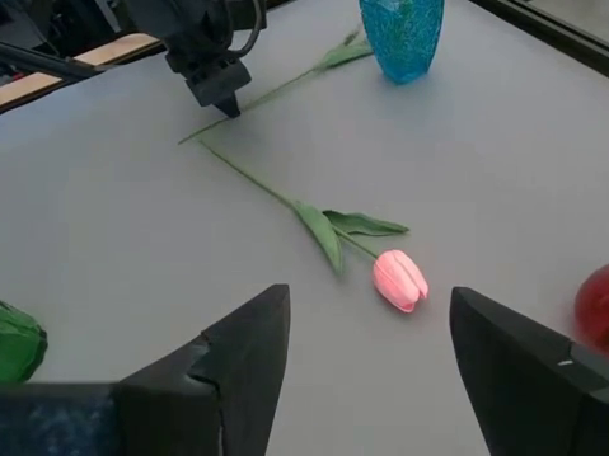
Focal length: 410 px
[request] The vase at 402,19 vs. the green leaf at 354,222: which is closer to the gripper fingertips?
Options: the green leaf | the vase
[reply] the green leaf
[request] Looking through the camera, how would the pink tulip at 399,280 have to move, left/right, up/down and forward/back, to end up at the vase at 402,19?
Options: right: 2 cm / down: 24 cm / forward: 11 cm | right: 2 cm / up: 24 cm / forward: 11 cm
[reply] right: 2 cm / up: 24 cm / forward: 11 cm
